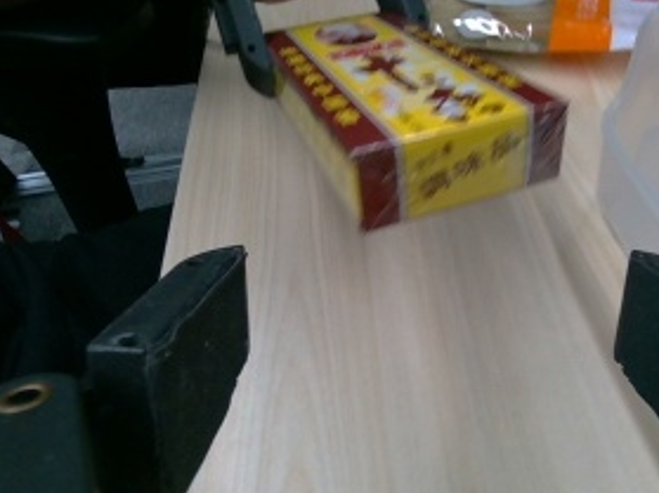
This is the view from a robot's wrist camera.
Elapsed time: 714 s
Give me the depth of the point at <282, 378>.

Maybe 22.3 cm.

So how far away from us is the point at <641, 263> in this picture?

About 8.4 cm from the camera.

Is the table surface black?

No, it's light wood.

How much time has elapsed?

714 s

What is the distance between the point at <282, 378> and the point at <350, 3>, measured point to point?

Best guess: 32.5 cm.

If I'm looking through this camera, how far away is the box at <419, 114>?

I'd say 14.0 cm.

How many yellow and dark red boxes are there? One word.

One

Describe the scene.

A yellow and dark red box with printed characters is held at an angle above a light wood-grain surface by a dark gripper at the top. A translucent plastic container is partly visible on the right, with shiny packaging behind it. Black gripper jaws frame the lower left and right edges.

